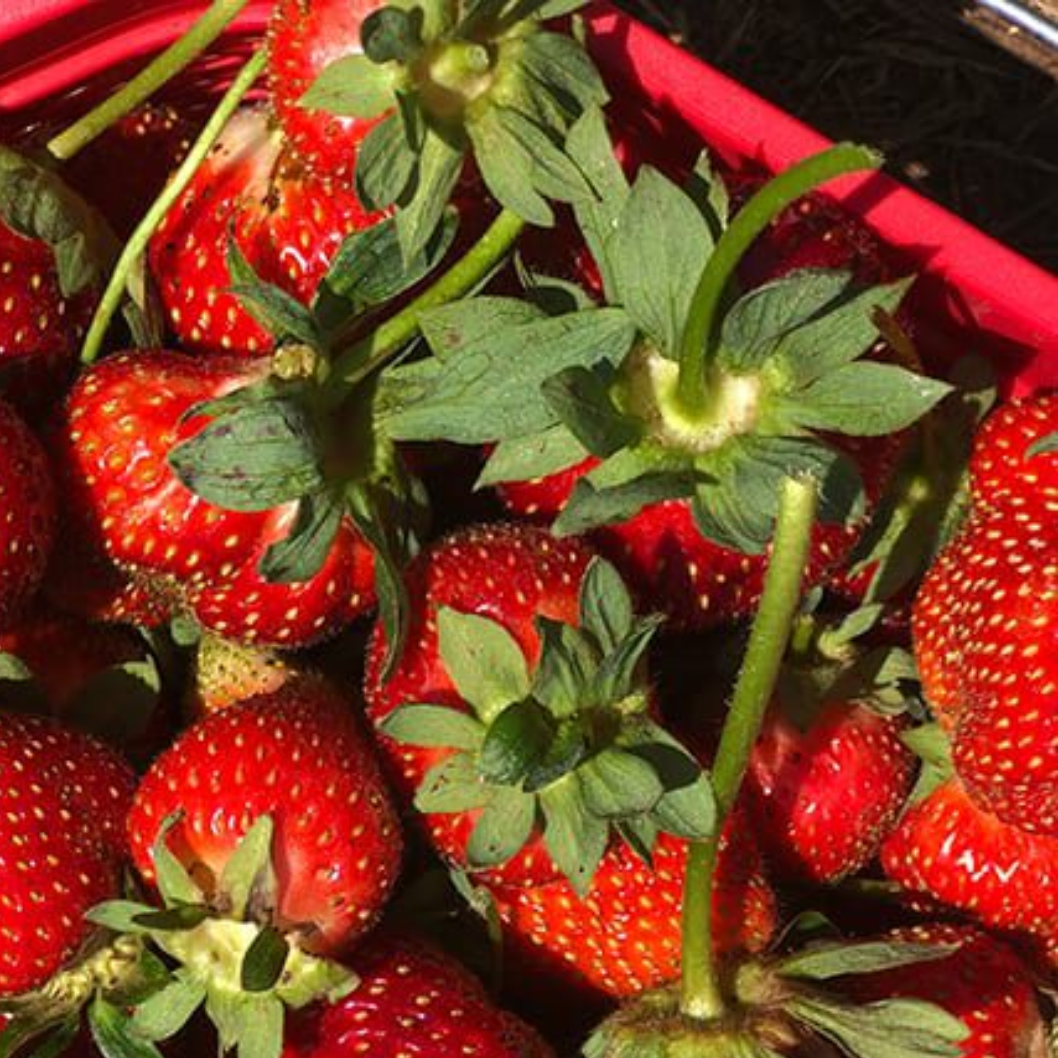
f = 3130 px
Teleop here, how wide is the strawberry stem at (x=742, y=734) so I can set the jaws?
Somewhere near 3 mm.

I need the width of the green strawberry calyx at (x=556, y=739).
Something like 33 mm.

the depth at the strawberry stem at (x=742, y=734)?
309 mm, roughly.

